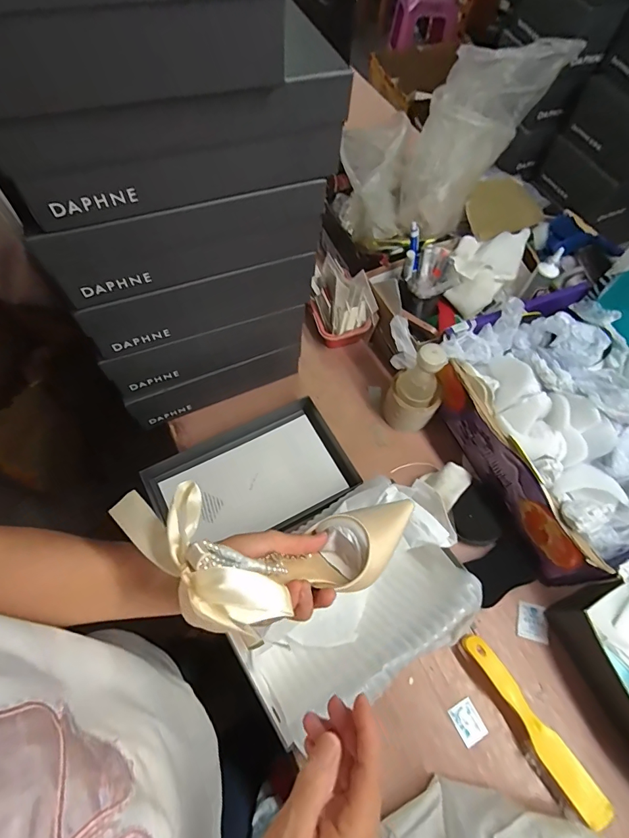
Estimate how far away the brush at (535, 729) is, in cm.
52.4
